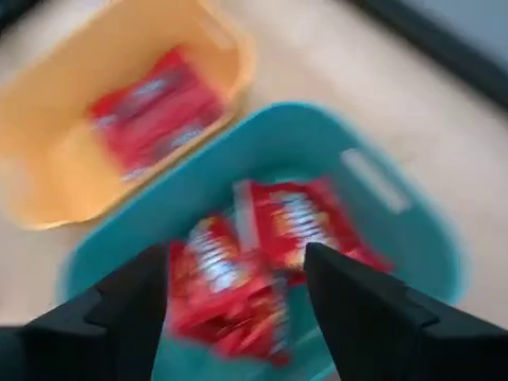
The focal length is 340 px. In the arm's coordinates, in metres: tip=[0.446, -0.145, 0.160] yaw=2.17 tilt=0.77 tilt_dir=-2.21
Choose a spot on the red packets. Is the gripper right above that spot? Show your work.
Red packets: at (231, 279)
Going straight down, the gripper lands at: (279, 284)
Error right in the picture ≈ -0.028 m
Error up in the picture ≈ 0.003 m
Picture right, in the arm's axes = (cos(yaw), sin(yaw)) = (cos(2.17), sin(2.17)) = (-0.564, 0.826)
Picture up, in the arm's axes = (-sin(yaw), cos(yaw)) = (-0.826, -0.564)
Move = error right × picture right + error up × picture up = -0.028 × (-0.564, 0.826) + 0.003 × (-0.826, -0.564) = (0.013, -0.025) m
New position = tip + move = (0.446, -0.145) + (0.013, -0.025) = (0.459, -0.170) m
Length of the move = √(0.013² + (-0.025)²) = 0.028 m
Lined up (within 0.02 m)? 0.028 ≥ 0.02, so no
